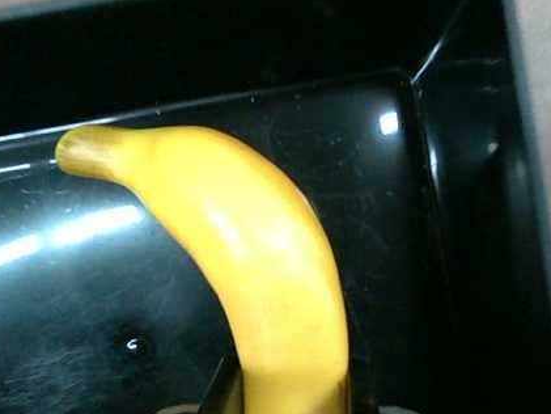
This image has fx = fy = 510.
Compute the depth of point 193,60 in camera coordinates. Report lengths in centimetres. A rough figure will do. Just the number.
19
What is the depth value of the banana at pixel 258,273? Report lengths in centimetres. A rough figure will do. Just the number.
13
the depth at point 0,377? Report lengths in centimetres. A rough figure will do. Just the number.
25
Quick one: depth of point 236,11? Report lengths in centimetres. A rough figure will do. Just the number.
16
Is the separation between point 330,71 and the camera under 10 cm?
nope
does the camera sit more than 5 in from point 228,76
yep
